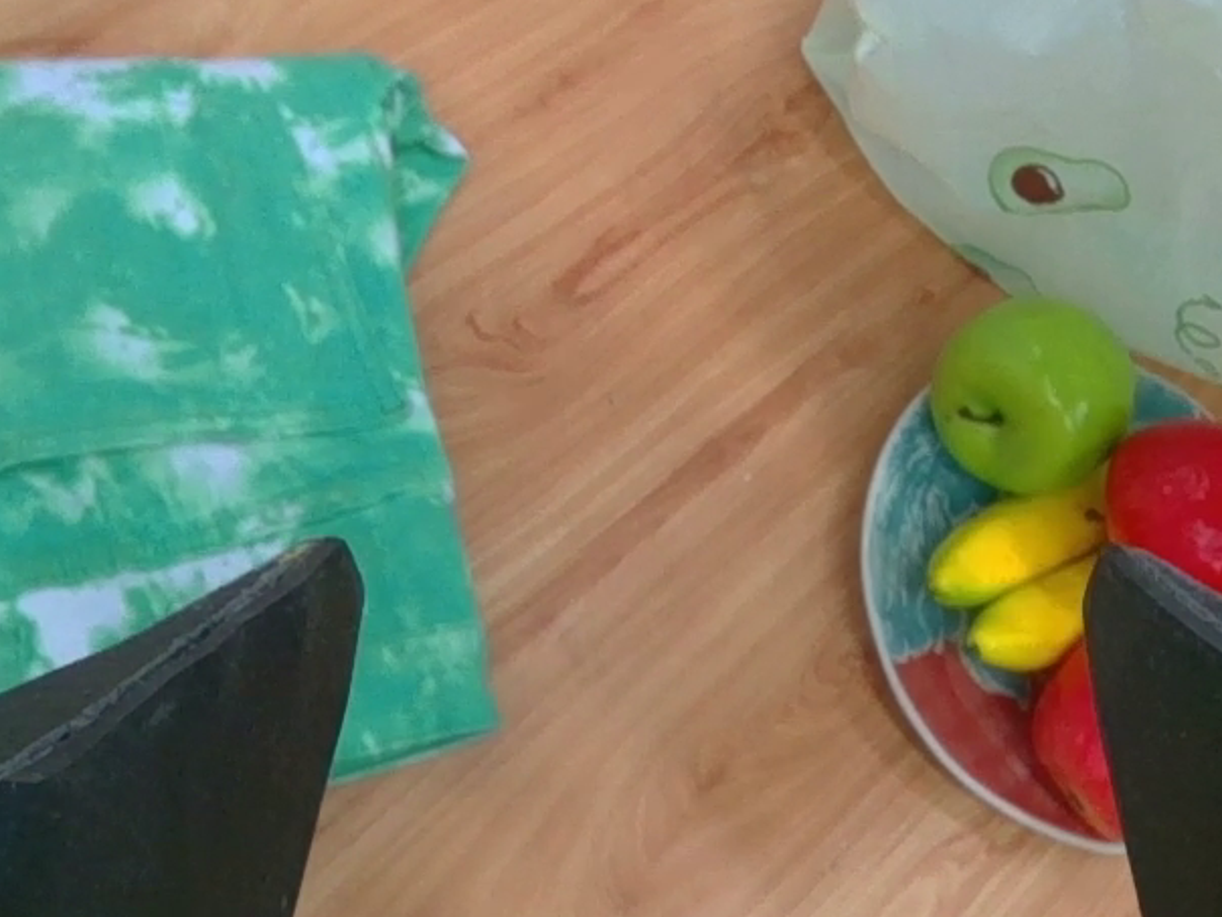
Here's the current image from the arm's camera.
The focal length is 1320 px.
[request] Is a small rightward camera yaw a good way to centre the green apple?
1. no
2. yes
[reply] 2
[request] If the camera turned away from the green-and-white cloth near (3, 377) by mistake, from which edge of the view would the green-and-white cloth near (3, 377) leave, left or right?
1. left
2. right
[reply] 1
